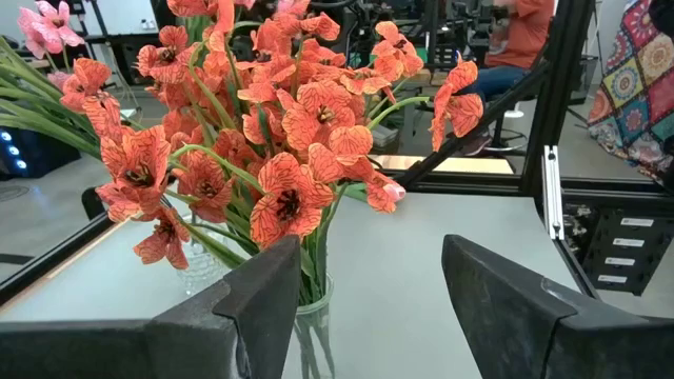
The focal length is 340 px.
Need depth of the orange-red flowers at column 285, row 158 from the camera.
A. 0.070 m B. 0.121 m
B
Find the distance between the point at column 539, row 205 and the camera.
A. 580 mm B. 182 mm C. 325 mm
A
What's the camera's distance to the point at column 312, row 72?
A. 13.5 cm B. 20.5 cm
B
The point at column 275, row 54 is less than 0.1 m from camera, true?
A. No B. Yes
A
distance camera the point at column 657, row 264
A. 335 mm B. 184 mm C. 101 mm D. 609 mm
D
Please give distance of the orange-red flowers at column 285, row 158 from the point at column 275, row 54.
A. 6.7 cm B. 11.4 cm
B
